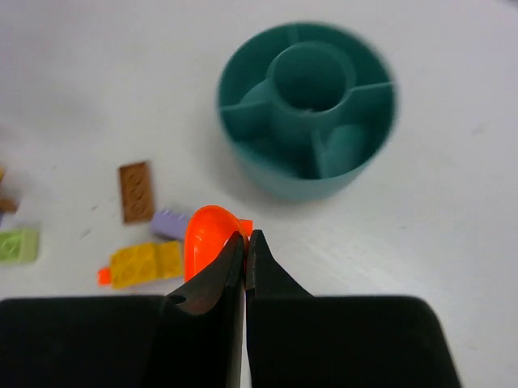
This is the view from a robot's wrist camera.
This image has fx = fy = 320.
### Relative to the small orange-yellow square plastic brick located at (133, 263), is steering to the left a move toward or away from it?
toward

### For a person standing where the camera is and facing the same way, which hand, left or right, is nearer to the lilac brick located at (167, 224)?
left

